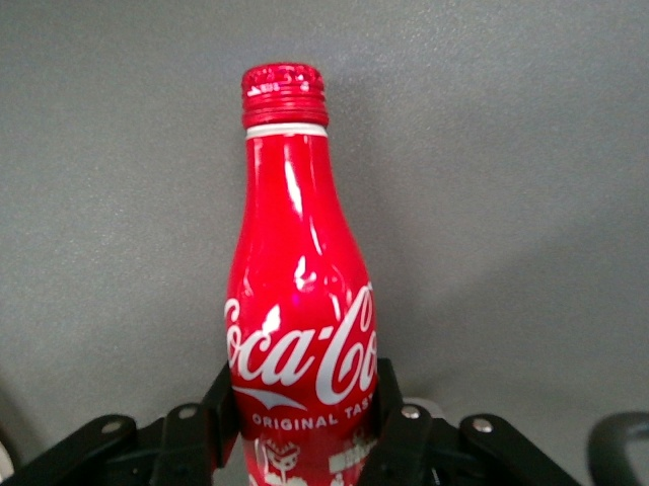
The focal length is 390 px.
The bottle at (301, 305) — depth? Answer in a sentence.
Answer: From the lens, the bottle at (301, 305) is about 11.1 centimeters away.
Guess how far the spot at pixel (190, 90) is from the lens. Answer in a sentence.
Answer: The distance from the camera to the spot at pixel (190, 90) comes out to 15.2 centimeters.
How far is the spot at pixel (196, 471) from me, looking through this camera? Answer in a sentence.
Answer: Along the camera's viewing axis, the spot at pixel (196, 471) is 7.8 centimeters out.
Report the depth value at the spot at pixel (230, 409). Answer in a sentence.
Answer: Along the camera's viewing axis, the spot at pixel (230, 409) is 12.5 centimeters out.
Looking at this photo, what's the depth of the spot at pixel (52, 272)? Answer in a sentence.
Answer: The spot at pixel (52, 272) is at a depth of 16.1 centimeters.
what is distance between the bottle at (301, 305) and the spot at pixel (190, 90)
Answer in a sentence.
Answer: The actual distance between the bottle at (301, 305) and the spot at pixel (190, 90) is close to 9.9 centimeters.
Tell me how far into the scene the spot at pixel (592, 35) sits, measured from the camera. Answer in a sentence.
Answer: From the viewpoint of this photo, the spot at pixel (592, 35) is 14.7 centimeters away.
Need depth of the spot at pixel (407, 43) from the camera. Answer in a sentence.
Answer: The spot at pixel (407, 43) lies at roughly 14.8 centimeters from the camera.
